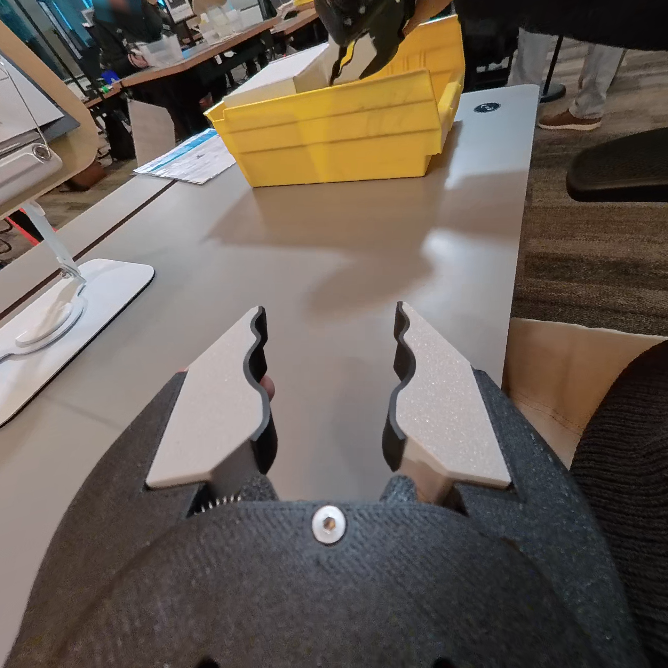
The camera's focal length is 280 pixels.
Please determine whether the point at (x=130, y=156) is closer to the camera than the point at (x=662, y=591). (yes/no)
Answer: No
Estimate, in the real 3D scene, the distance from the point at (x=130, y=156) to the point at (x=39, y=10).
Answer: ~96.4 inches
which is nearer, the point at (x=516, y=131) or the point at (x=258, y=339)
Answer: The point at (x=258, y=339)
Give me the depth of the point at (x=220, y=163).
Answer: ~21.5 inches
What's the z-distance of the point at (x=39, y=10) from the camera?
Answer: ~151.5 inches
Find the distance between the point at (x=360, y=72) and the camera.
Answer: ~13.6 inches
